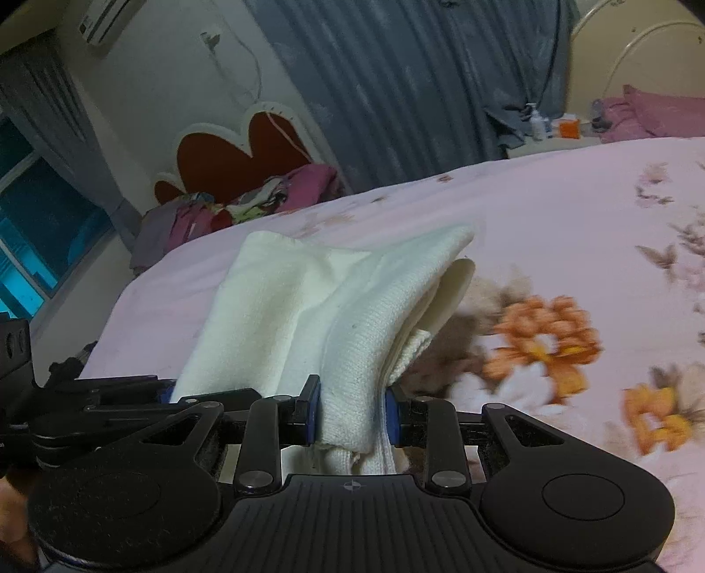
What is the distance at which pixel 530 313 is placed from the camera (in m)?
0.25

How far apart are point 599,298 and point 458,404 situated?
154mm

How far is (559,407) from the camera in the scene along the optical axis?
18.9cm

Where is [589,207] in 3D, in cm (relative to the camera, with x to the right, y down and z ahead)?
(26.7, -10.5, 28.1)

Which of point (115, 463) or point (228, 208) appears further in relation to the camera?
point (228, 208)

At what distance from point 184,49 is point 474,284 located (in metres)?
1.95

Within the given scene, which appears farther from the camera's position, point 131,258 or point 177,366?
point 131,258

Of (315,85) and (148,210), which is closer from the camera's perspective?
(315,85)

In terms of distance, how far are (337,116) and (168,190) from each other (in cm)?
135.3

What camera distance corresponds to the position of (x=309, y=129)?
147.7 centimetres

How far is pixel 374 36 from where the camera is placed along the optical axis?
40.35 inches

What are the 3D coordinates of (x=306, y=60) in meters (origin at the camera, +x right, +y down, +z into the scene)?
(-0.185, -1.079, 1.169)

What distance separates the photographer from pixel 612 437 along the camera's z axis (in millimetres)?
152

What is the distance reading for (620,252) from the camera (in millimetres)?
231

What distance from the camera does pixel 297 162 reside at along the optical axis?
5.279 ft

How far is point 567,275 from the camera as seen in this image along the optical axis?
0.25 m

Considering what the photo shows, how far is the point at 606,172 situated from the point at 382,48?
1189 mm
